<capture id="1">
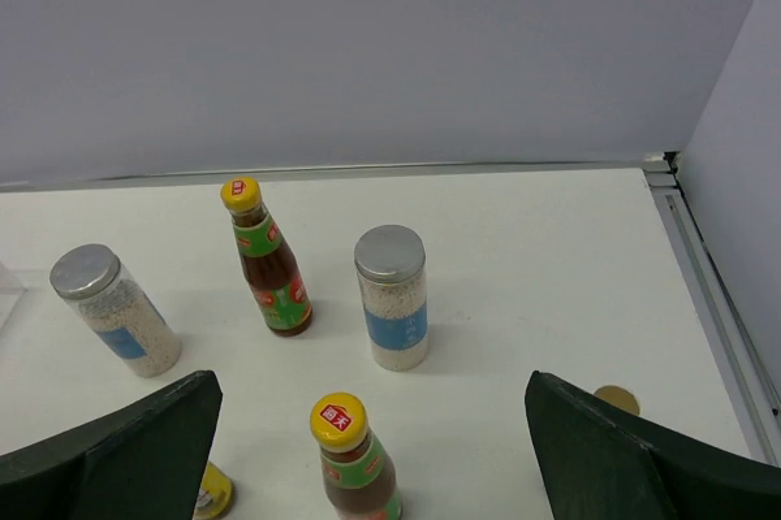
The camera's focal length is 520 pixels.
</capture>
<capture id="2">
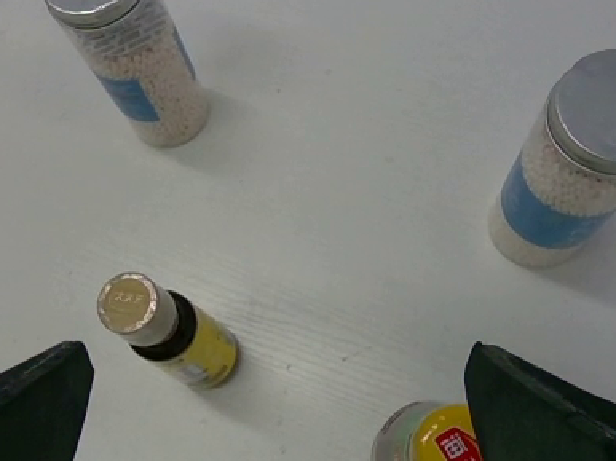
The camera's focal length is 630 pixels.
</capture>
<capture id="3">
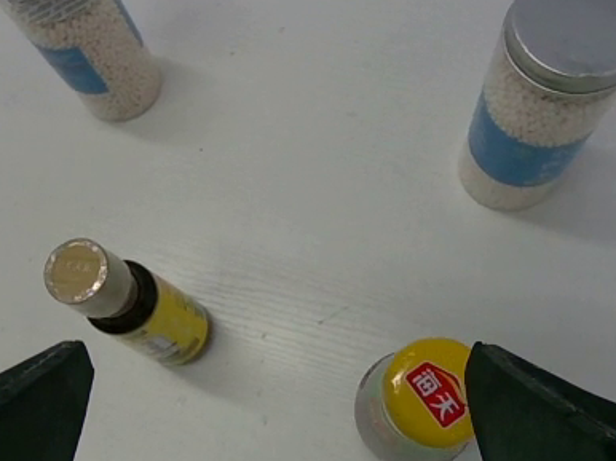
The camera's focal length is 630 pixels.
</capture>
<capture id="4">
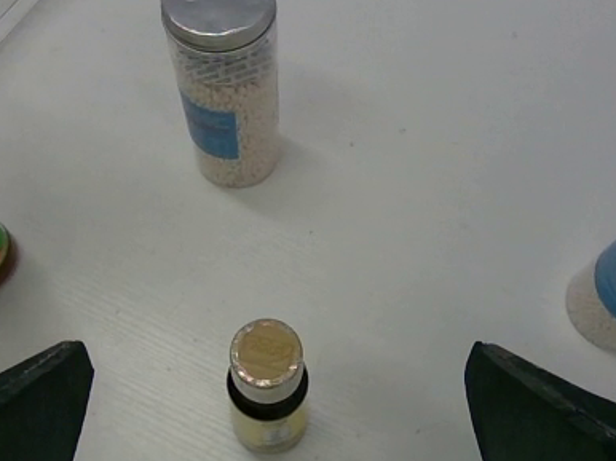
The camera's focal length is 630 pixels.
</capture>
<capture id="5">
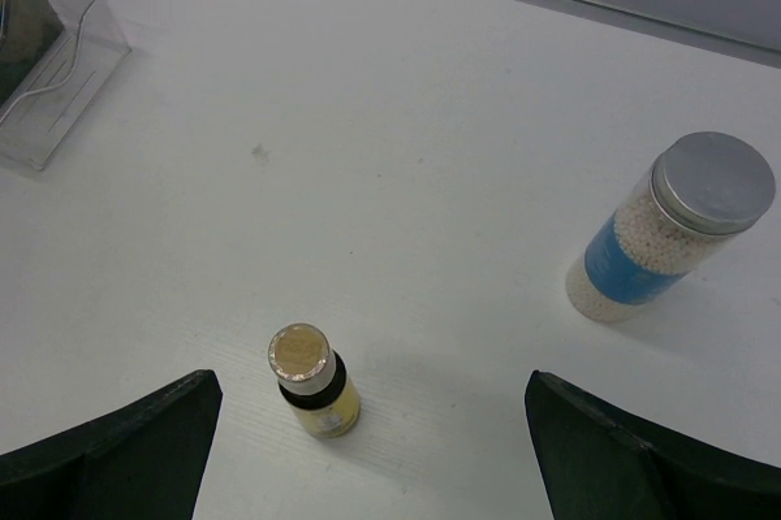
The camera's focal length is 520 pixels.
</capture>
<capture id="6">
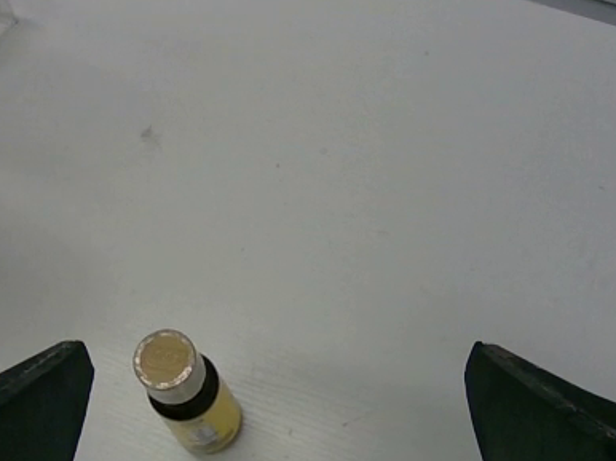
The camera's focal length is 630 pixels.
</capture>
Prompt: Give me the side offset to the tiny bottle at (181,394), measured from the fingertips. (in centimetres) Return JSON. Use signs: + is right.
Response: {"right_cm": -4.2}

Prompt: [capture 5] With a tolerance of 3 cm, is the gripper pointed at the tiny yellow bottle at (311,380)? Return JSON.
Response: {"estimate": false}

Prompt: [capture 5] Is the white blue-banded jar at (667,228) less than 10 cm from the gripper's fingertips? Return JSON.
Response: {"estimate": false}

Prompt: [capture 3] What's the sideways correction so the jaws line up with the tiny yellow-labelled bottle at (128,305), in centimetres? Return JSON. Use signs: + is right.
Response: {"right_cm": -6.5}

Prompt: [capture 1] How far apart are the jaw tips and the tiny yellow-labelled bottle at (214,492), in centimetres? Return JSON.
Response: {"estimate_cm": 32.3}

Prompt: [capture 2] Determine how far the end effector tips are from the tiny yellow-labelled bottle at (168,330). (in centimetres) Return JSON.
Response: {"estimate_cm": 14.6}

